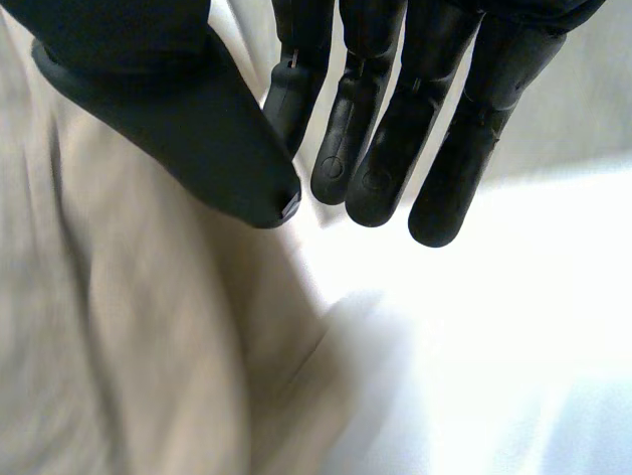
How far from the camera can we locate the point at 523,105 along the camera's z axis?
618 mm

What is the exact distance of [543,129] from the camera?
0.62 metres

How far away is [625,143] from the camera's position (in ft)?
1.54

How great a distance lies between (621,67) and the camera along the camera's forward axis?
0.52 m

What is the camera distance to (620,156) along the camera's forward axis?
441 millimetres

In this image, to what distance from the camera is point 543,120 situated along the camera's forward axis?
2.011ft
